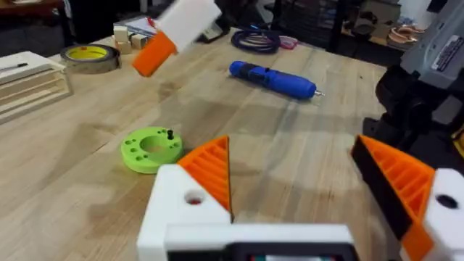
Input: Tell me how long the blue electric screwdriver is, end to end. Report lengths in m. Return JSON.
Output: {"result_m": 0.227}
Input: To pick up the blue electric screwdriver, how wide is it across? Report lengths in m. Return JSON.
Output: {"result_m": 0.043}
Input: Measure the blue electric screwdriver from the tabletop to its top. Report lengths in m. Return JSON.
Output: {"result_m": 0.042}
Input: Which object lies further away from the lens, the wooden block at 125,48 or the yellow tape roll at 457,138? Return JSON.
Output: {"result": "yellow tape roll"}
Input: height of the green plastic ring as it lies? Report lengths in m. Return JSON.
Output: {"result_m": 0.021}
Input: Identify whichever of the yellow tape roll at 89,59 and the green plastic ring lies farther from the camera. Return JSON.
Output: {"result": "yellow tape roll"}
